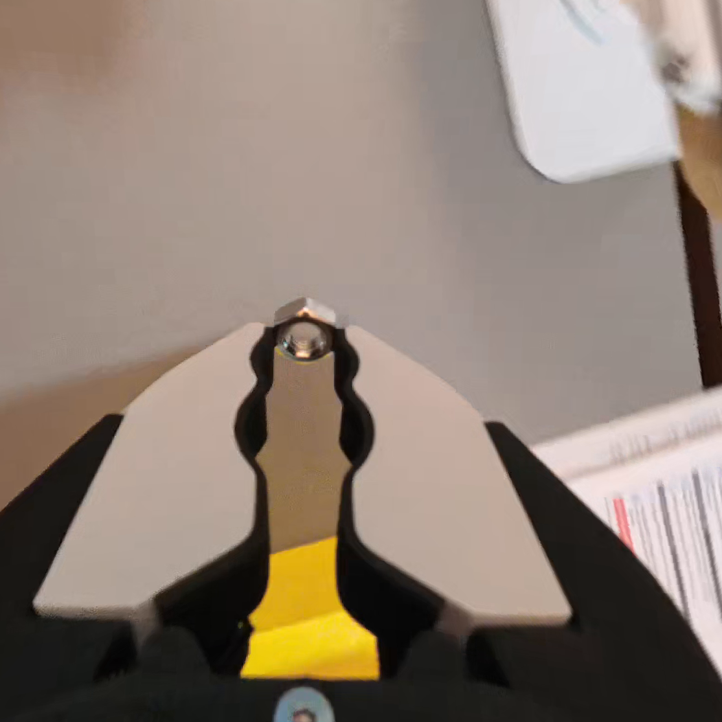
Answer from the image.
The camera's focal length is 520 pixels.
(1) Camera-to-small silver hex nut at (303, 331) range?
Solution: about 139 millimeters
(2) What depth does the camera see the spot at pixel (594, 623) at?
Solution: about 67 millimeters
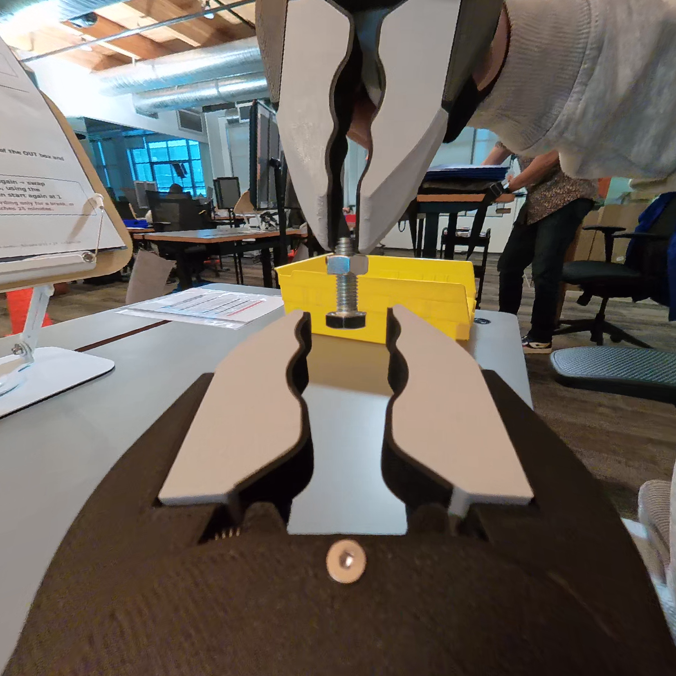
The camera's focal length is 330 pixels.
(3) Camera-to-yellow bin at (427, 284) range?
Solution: about 419 millimeters
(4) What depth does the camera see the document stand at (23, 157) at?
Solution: about 354 millimeters
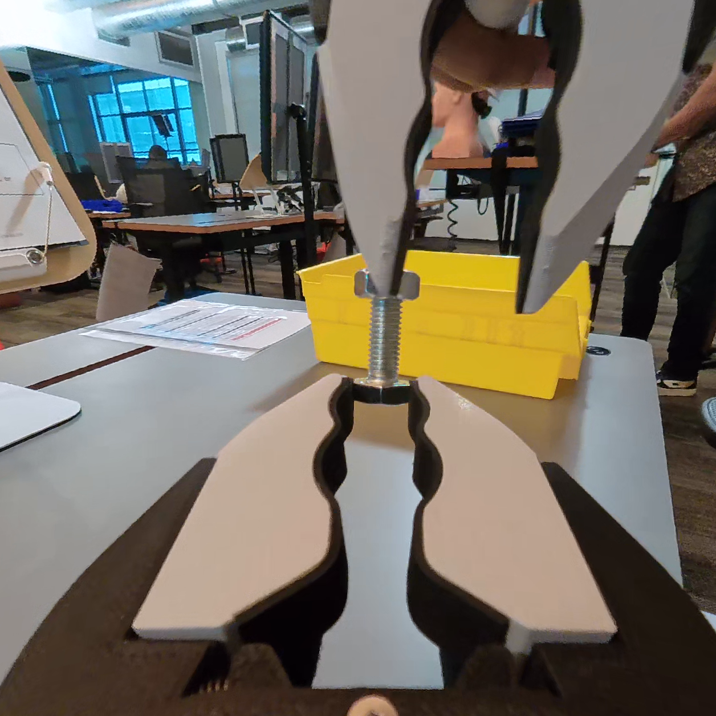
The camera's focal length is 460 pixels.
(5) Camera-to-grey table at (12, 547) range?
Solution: about 269 millimeters
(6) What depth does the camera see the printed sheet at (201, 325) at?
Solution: about 713 millimeters
